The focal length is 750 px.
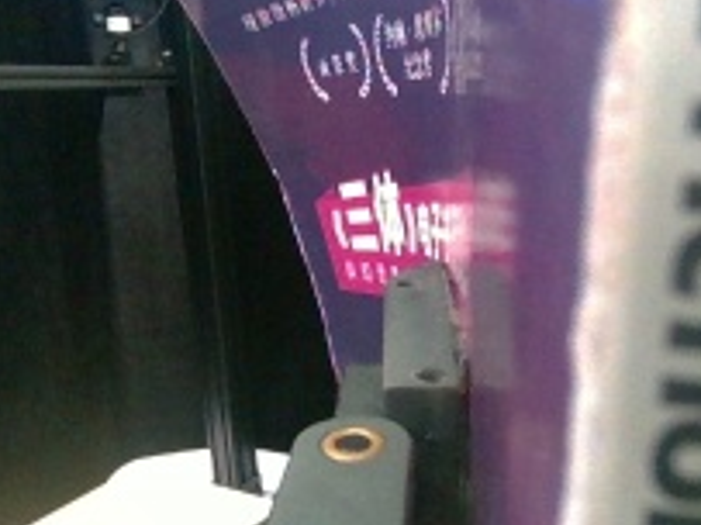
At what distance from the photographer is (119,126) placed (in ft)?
5.230

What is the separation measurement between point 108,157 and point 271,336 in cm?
51.1

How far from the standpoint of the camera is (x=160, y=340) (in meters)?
1.700

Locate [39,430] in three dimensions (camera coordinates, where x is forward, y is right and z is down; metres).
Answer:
(1.483, -0.591, 0.323)

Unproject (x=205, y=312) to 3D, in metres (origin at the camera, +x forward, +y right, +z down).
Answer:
(1.697, -0.316, 0.112)

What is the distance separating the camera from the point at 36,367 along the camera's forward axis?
4.815 ft

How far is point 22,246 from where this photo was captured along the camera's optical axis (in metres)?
1.433

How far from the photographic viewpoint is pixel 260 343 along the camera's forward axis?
1726 millimetres

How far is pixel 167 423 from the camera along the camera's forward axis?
1737mm

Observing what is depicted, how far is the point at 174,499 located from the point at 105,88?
3.401 feet

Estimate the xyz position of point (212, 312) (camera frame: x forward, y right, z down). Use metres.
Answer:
(1.684, -0.299, 0.111)

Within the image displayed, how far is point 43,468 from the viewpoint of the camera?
1.493 meters

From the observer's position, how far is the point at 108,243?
62.71 inches

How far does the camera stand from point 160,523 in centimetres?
67.5
